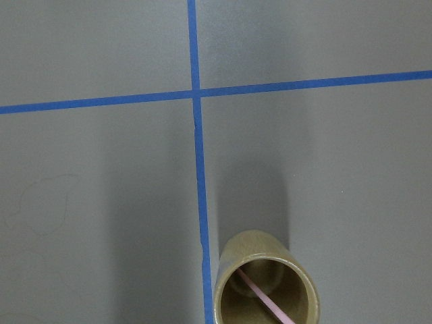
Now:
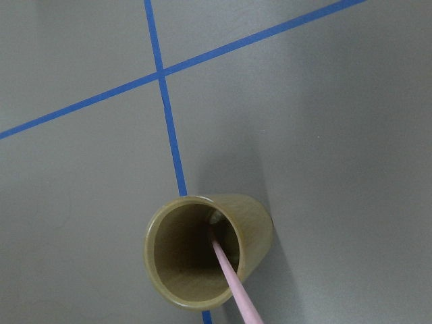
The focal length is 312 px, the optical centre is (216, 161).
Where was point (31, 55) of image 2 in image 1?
[31, 25]
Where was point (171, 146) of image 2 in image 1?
[197, 168]
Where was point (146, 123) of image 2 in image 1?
[172, 138]
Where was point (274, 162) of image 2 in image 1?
[300, 203]
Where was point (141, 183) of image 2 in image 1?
[158, 201]
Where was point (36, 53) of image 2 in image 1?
[39, 26]
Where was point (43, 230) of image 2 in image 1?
[24, 234]
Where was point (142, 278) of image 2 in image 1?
[146, 299]
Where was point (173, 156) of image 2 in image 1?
[198, 178]
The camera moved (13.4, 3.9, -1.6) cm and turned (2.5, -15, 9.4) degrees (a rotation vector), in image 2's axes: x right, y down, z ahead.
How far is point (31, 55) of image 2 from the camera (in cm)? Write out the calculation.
In image 1: (31, 25)
Lens distortion: small
With the camera's turn undone = (31, 25) rotated by (-2.5, 15, -9.4) degrees = (115, 77)
Disparity in x = 115 - 31 = 84 px
Pixels from centre = 115 - 216 = -101 px
Depth = (focal length * move right - pixels from centre * move ahead) / disparity = (312 * 13.4 - (-101) * (-1.6)) / 84 = (4180.8 - 161.6) / 84 = 4019.2 / 84 = 47.8 cm
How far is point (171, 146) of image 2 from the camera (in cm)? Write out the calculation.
In image 1: (197, 168)
Lens distortion: small
With the camera's turn undone = (197, 168) rotated by (-2.5, 15, -9.4) degrees = (282, 178)
Disparity in x = 282 - 171 = 111 px
Pixels from centre = 282 - 216 = 66 px
Depth = (focal length * move right - pixels from centre * move ahead) / disparity = (312 * 13.4 - 66 * (-1.6)) / 111 = (4180.8 - (-105.6)) / 111 = 4286.4 / 111 = 38.6 cm
